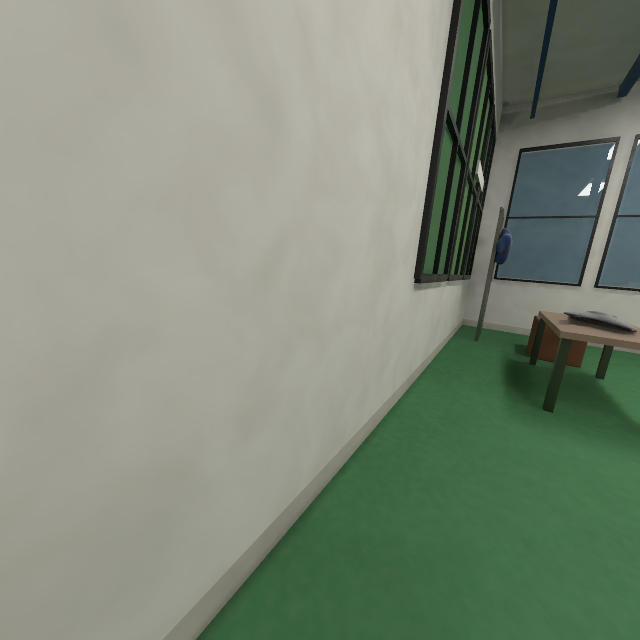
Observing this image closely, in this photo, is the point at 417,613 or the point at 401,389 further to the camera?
the point at 401,389

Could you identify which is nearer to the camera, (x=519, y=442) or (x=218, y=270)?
(x=218, y=270)

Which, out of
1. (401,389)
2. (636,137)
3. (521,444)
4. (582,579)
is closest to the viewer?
(582,579)

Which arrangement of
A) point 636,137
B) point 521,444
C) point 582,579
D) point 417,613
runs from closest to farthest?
point 417,613
point 582,579
point 521,444
point 636,137

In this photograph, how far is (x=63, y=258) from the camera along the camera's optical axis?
1.279 ft

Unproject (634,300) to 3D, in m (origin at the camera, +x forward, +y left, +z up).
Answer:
(4.288, -4.847, 0.301)

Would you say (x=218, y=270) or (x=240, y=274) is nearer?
(x=218, y=270)

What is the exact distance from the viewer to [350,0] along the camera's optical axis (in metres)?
0.823

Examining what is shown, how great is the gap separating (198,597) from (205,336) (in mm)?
703

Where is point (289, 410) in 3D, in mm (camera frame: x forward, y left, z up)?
(931, 102, -303)

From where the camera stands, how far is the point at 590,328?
2.292 meters

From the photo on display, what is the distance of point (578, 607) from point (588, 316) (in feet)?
7.585

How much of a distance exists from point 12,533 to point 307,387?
2.379 ft

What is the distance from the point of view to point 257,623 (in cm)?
78.7

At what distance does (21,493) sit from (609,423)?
3.136m

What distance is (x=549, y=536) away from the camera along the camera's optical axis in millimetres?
1125

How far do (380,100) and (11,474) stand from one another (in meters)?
1.441

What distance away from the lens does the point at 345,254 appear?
1.066 m

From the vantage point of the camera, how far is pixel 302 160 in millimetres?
769

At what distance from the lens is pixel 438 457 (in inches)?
61.06

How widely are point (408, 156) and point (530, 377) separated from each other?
2.712 m

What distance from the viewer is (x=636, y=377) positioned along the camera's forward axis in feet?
10.466

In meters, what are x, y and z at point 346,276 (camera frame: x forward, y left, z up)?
(1.104, -0.105, 0.173)
